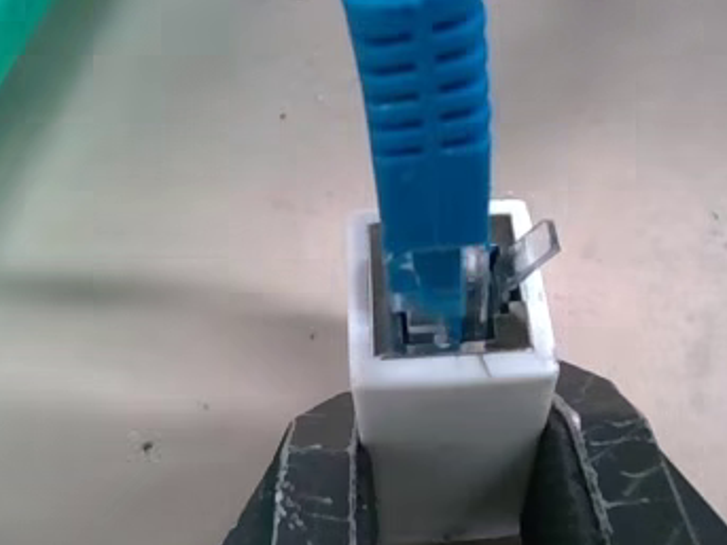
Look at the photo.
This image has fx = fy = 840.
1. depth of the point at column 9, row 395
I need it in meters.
0.109
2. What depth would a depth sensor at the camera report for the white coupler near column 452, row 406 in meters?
0.075
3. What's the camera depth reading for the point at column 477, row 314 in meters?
0.076
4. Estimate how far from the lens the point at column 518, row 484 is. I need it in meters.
0.084
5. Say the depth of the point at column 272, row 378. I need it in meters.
0.107
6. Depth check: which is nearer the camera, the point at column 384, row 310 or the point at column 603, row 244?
point at column 384, row 310
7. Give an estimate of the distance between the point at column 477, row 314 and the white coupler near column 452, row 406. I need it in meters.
0.009
